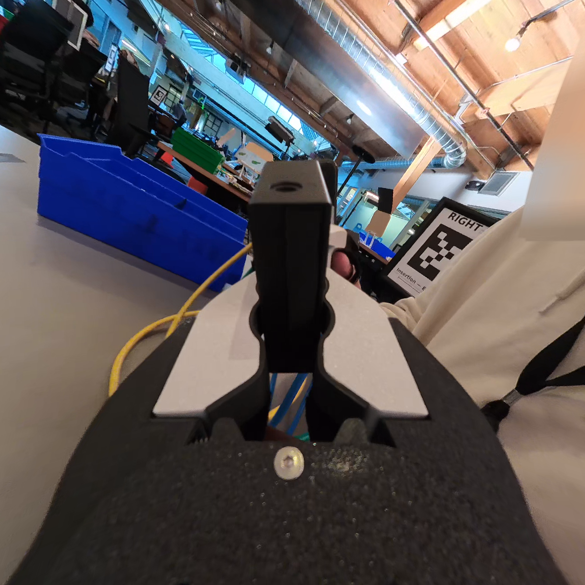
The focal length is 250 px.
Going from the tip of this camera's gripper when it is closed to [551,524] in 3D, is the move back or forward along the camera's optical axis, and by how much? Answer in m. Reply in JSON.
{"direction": "forward", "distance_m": 0.038}

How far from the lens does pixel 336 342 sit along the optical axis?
0.270 feet

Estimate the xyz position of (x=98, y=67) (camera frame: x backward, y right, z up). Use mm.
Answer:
(-2625, -2077, 2410)

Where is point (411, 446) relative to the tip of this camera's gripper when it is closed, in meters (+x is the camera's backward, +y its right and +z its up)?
(0.088, 0.028, -0.044)

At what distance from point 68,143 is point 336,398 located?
19.03 inches

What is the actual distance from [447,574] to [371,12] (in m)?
4.817

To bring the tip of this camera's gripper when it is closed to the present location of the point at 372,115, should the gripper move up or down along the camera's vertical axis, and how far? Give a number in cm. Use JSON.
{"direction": "up", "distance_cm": 268.0}

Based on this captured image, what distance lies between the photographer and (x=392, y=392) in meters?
0.066

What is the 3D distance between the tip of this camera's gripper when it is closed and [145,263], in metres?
0.331

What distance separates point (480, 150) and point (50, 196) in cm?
527.8

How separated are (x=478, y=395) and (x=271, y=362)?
0.844 feet

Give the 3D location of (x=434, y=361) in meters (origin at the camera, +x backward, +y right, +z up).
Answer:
(-0.075, 0.044, -0.021)

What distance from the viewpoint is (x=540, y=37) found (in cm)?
244.0

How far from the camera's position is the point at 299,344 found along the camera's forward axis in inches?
4.12

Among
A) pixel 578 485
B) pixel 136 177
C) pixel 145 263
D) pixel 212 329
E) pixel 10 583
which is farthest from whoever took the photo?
pixel 136 177

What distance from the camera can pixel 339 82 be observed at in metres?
3.511

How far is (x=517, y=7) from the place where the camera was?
2.341m

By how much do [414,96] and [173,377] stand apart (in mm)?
4300

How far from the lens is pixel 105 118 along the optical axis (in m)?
3.383

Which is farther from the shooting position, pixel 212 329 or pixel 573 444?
pixel 573 444

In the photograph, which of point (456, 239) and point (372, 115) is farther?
point (372, 115)

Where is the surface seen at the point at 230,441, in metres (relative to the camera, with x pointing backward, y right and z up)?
(-0.055, -0.014, -0.033)

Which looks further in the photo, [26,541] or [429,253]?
[429,253]

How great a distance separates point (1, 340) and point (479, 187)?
557.6cm

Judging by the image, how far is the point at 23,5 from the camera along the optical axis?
1.610 m

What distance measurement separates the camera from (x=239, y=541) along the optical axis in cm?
4.0

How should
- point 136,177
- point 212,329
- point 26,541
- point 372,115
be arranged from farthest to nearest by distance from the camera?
1. point 372,115
2. point 136,177
3. point 26,541
4. point 212,329
